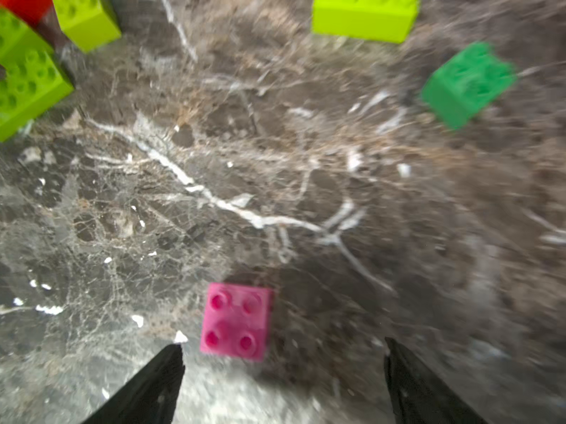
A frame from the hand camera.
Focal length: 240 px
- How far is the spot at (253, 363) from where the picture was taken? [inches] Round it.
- Roughly 5 in.
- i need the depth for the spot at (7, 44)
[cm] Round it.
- Roughly 17 cm.
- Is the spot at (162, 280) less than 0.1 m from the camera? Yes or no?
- No.
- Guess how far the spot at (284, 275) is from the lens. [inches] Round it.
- Roughly 6 in.
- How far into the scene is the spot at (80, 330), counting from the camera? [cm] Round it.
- Roughly 14 cm.
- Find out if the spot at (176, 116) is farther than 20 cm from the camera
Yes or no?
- No.
